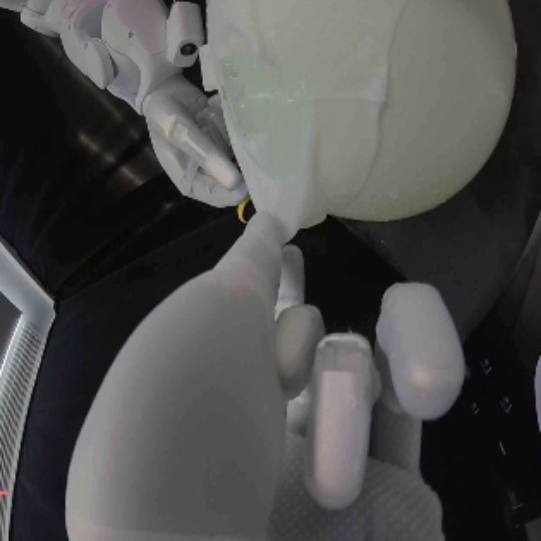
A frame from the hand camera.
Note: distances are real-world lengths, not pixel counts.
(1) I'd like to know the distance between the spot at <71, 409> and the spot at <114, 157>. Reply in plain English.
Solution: My estimate is 89.5 cm.
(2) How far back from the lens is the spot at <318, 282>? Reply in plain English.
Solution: Maybe 67.5 cm.
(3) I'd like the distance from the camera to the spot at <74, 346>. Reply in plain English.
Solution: 84.1 cm from the camera.
